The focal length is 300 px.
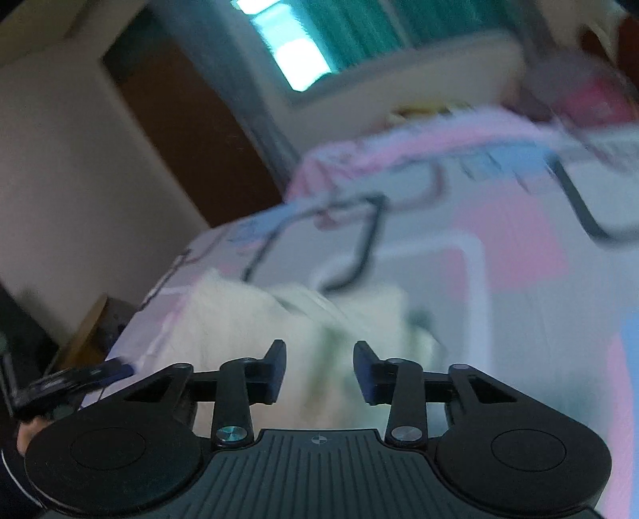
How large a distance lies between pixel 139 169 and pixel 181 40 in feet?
3.722

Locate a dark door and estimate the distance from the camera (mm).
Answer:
[179, 139], 1935 mm

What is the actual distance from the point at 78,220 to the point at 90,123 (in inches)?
31.58

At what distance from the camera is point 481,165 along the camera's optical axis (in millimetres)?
414

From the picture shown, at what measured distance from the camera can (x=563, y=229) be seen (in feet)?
0.759

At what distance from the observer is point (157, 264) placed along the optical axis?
6.990 feet

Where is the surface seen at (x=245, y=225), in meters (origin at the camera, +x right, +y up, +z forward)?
(-0.174, 0.113, 0.665)

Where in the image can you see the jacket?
(248, 319)

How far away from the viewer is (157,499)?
3.2cm

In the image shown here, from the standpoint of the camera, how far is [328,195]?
0.582 m

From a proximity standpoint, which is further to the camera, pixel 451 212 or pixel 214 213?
pixel 214 213

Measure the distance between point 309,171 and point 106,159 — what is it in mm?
1807

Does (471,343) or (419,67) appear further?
(419,67)

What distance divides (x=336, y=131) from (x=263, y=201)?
2.513 ft

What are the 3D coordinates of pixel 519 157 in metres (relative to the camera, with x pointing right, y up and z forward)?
(0.326, 0.194, 0.383)

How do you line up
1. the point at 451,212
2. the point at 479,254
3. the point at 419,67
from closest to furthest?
the point at 479,254 < the point at 451,212 < the point at 419,67

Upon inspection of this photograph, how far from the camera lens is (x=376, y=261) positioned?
0.351 metres

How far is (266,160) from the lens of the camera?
185.9 centimetres

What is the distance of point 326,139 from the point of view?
176.5 centimetres
